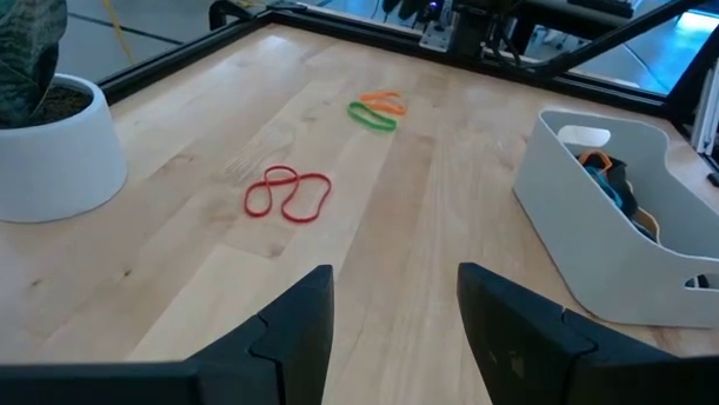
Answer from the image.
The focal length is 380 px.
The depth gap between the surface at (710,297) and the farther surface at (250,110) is 195 mm.
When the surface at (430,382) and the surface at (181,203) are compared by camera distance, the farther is the surface at (181,203).
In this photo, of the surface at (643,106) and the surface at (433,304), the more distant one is the surface at (643,106).
